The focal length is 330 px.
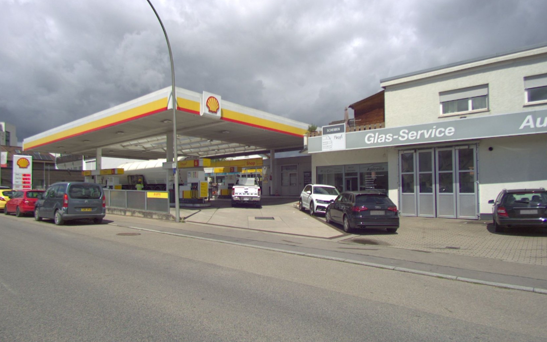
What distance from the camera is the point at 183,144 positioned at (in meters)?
28.5

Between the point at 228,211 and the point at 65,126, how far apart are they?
1468cm

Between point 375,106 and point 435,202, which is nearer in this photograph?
point 435,202

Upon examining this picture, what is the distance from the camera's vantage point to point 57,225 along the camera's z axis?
12.6 meters

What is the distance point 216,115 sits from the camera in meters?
17.2

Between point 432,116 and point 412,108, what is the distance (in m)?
1.12

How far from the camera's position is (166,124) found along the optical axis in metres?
19.5

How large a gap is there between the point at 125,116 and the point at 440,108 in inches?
651

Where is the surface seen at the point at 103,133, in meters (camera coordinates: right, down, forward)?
(-11.66, -2.47, 22.04)

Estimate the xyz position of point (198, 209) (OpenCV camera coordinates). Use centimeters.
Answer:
(-440, 220, 1890)

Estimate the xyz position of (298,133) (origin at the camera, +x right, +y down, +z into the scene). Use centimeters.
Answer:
(175, -260, 2382)

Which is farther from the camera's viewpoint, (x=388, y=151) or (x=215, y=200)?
(x=215, y=200)

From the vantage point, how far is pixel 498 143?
15.7m

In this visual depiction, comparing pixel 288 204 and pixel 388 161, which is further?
pixel 288 204

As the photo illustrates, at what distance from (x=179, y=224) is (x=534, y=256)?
1143cm

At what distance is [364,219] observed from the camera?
11.1 metres

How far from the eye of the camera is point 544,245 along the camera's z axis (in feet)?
30.0

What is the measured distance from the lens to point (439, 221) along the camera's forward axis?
50.8 feet

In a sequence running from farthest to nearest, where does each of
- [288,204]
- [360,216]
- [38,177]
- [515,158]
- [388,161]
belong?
1. [38,177]
2. [288,204]
3. [388,161]
4. [515,158]
5. [360,216]

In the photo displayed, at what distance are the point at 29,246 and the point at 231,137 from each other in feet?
57.0

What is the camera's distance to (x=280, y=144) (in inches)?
1113

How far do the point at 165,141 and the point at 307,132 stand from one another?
38.1 ft

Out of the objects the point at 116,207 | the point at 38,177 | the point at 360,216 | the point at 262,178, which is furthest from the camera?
the point at 38,177
